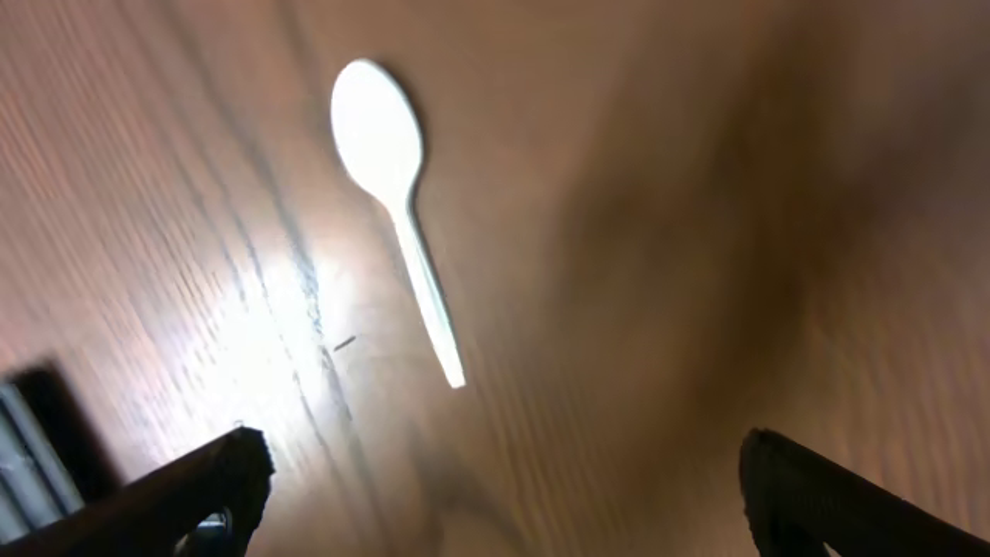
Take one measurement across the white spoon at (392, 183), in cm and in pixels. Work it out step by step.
Physical size ≈ 17.3 cm
Edge pixels: (352, 61), (460, 386)
Size in the image = √((460 - 352)² + (386 - 61)²) = 342 px
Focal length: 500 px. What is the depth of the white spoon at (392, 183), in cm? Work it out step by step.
Distance from the camera = focal length · physical size / size in the image = 500 · 17.3 / 342 = 25.3 cm
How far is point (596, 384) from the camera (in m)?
0.277
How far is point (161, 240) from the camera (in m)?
0.257
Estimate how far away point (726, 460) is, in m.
0.287
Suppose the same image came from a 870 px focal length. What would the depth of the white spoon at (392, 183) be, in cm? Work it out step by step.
Distance from the camera = focal length · physical size / size in the image = 870 · 17.3 / 342 = 44.0 cm
